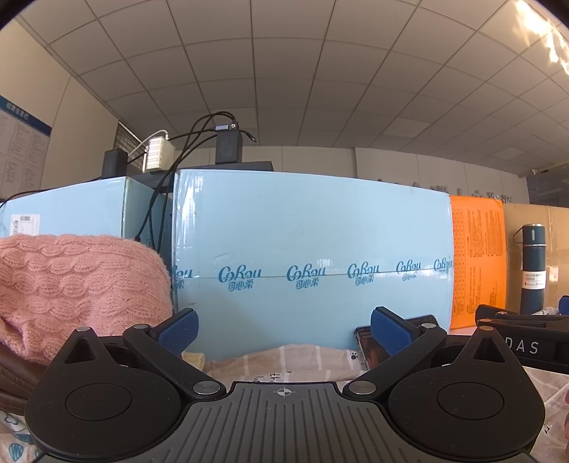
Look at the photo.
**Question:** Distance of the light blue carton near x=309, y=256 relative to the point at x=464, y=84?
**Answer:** 3.05 m.

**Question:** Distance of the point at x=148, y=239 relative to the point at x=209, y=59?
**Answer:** 2.39 m.

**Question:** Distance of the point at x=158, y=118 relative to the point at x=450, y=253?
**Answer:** 3.59 m.

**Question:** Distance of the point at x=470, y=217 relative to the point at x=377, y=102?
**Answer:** 2.84 m.

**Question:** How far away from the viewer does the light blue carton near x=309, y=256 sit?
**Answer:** 0.35 m.

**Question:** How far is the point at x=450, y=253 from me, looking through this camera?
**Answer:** 0.42 m.

